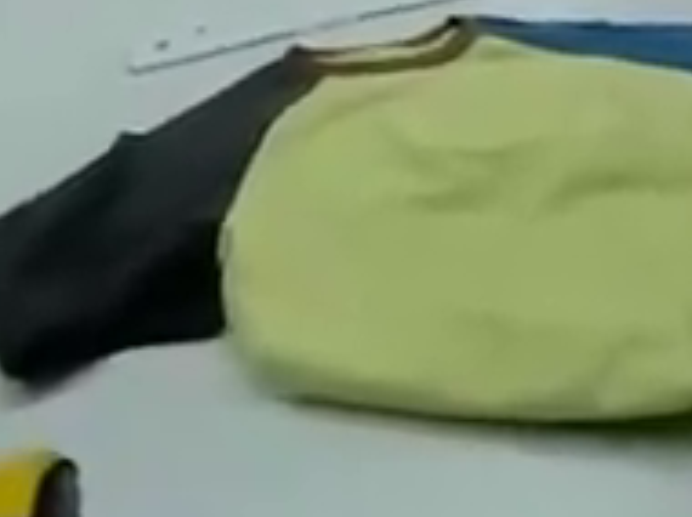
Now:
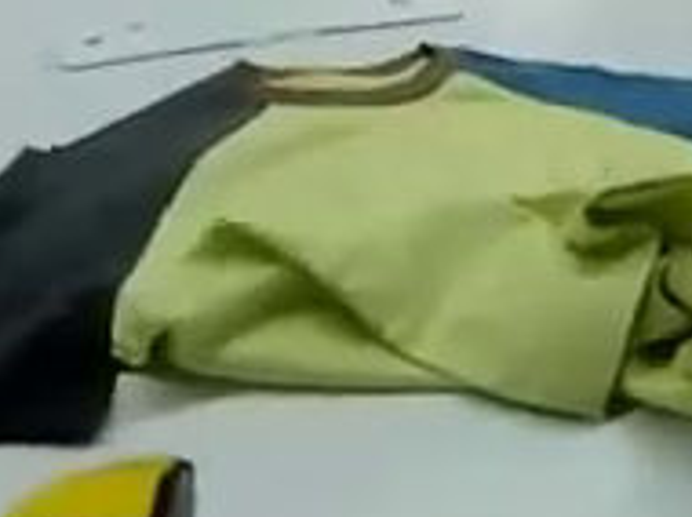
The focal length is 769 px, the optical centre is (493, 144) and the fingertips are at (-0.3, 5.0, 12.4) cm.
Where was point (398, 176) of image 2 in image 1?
[441, 128]
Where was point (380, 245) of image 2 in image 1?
[432, 190]
